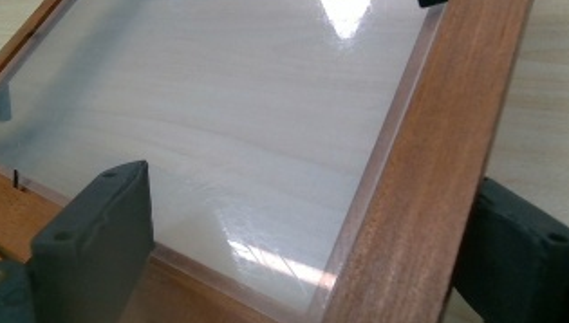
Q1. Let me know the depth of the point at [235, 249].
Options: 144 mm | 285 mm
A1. 144 mm

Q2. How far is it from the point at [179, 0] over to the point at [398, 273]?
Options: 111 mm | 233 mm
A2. 233 mm

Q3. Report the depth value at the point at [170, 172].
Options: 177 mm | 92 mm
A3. 177 mm

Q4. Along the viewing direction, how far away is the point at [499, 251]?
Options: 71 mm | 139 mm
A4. 71 mm

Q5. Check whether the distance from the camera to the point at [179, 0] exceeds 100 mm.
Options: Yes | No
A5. Yes

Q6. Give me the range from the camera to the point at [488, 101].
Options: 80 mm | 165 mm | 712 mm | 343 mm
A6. 80 mm

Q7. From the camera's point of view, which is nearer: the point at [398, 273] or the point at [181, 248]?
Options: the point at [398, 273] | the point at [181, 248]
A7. the point at [398, 273]

